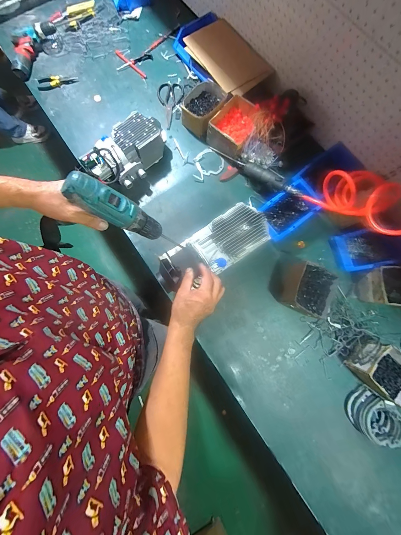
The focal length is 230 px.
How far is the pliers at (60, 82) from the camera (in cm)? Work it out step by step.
Edge pixels: (37, 87), (77, 78)
Physical size across the view ≈ 16.1 cm
Size in the image = √((77 − 37)² + (87 − 78)²) = 41 px
Depth = focal length × physical size / size in the image = 230 × 16.1 / 41 = 90.3 cm
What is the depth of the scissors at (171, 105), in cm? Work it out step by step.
Edge pixels: (183, 88), (166, 128)
Physical size across the view ≈ 16.8 cm
Size in the image = √((183 − 166)² + (128 − 88)²) = 43 px
Depth = focal length × physical size / size in the image = 230 × 16.8 / 43 = 89.9 cm
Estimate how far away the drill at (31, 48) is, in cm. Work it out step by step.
Edge pixels: (49, 21), (17, 76)
Physical size across the view ≈ 25.0 cm
Size in the image = √((49 − 17)² + (76 − 21)²) = 64 px
Depth = focal length × physical size / size in the image = 230 × 25.0 / 64 = 89.8 cm
